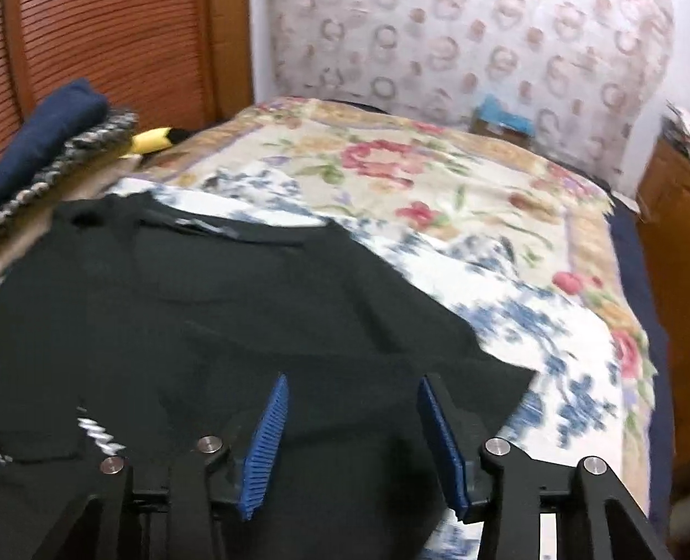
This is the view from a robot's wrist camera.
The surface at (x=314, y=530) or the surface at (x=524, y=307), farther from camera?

I'd go with the surface at (x=524, y=307).

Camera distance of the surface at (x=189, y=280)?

Its depth is about 211 millimetres.

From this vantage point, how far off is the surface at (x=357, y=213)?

It's about 727 millimetres away.

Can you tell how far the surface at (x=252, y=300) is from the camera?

198 millimetres, roughly.

